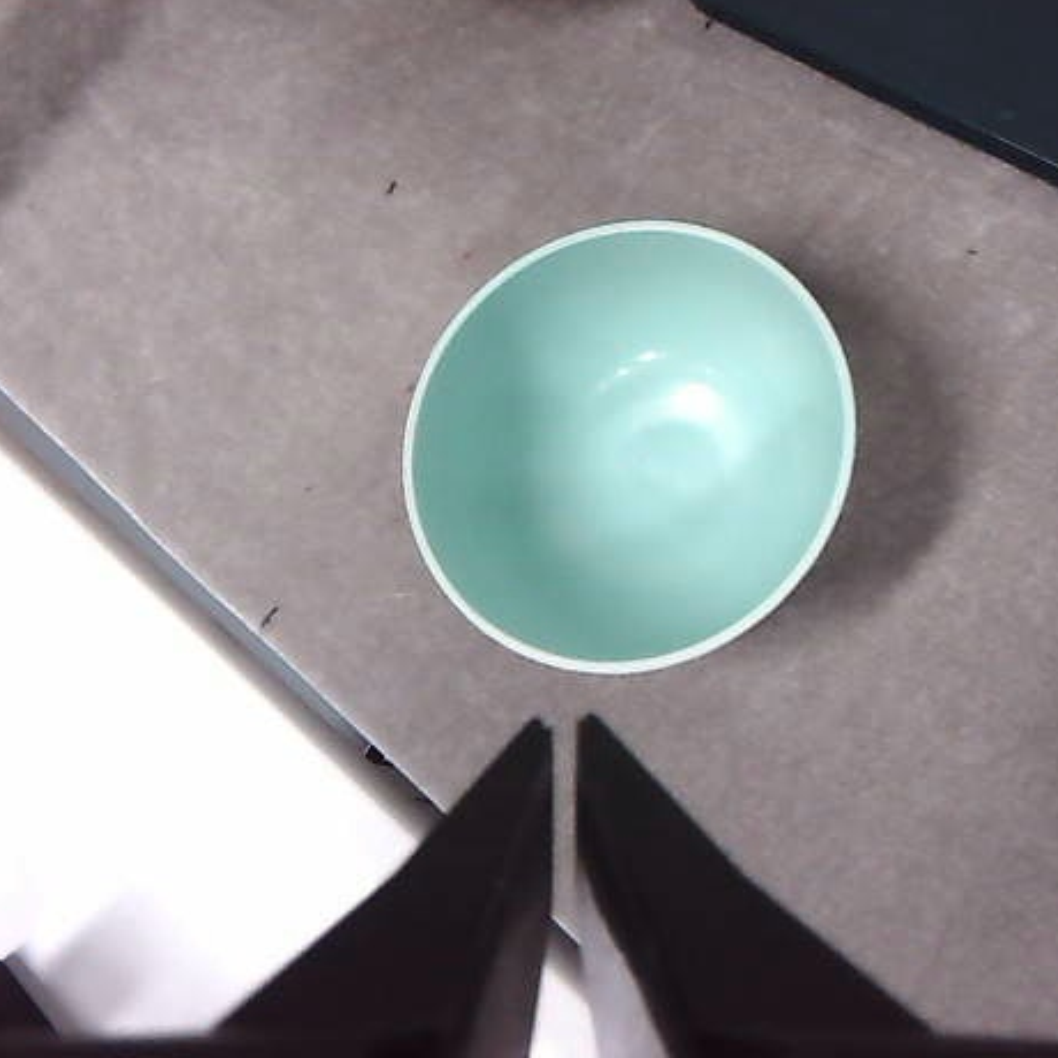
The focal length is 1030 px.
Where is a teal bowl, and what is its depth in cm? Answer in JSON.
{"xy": [629, 438], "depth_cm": 32.5}
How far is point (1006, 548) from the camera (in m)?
0.282
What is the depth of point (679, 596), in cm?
29.9
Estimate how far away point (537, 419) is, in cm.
32.3
